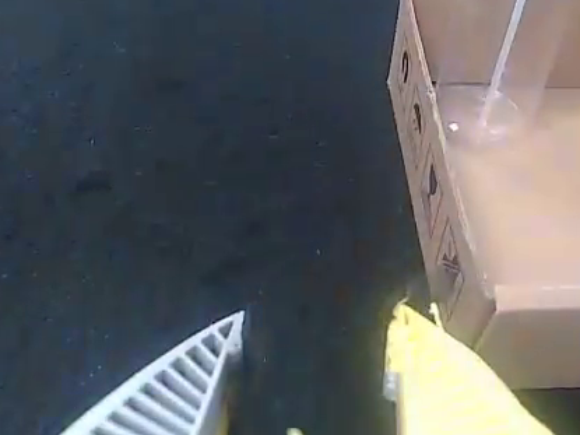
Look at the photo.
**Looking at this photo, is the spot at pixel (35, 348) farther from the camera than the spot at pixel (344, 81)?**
no

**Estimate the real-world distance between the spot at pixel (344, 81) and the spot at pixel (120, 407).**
My estimate is 0.203 m.

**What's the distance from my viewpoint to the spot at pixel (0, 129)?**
0.249 m, roughly.

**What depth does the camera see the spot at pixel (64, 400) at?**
The spot at pixel (64, 400) sits about 0.188 m away.

